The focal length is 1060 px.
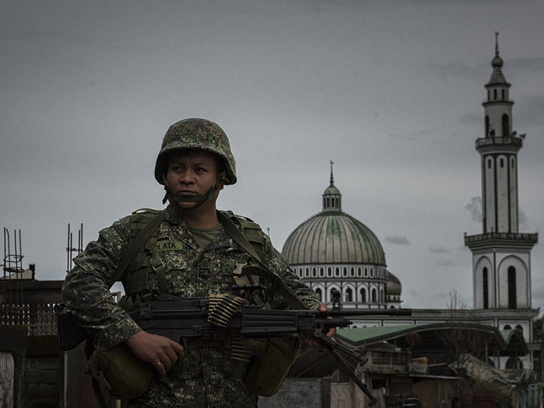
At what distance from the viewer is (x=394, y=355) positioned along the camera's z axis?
28406mm

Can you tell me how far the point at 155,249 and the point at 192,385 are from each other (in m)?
0.65

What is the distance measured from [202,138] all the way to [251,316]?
0.87m

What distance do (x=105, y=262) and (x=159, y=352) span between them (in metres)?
0.51

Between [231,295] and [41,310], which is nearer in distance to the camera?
[231,295]

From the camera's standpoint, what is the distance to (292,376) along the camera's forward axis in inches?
696

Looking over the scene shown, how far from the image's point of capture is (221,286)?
4.92m

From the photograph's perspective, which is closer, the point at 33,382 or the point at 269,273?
the point at 269,273

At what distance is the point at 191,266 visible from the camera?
193 inches

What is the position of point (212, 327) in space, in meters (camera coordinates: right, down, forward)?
(-0.26, 0.54, 4.64)

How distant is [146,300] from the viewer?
4.71 m

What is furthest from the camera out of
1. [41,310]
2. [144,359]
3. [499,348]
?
[499,348]

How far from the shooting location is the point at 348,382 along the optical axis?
70.0 feet

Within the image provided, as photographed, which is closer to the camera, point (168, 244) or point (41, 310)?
point (168, 244)

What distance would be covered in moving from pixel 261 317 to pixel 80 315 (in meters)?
0.79

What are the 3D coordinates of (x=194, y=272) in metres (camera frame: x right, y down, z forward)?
(-0.36, 0.32, 4.91)

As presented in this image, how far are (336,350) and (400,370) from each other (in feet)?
78.1

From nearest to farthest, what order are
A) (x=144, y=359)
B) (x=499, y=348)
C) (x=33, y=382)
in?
1. (x=144, y=359)
2. (x=33, y=382)
3. (x=499, y=348)

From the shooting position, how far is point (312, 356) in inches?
699

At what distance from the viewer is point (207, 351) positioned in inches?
186

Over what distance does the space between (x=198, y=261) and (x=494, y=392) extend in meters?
37.5

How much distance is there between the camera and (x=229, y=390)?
4762 millimetres

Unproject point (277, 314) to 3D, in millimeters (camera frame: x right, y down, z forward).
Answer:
(25, 494, 4707)
